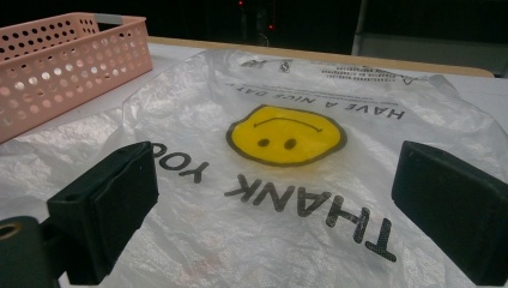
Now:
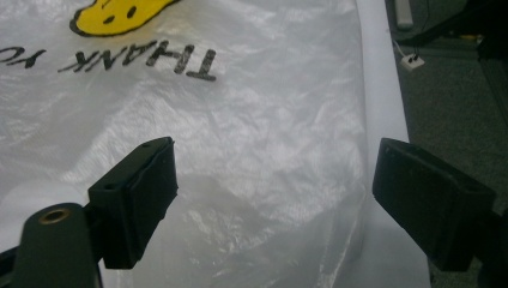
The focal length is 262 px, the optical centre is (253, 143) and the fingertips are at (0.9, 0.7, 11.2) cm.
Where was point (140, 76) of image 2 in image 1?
[320, 235]
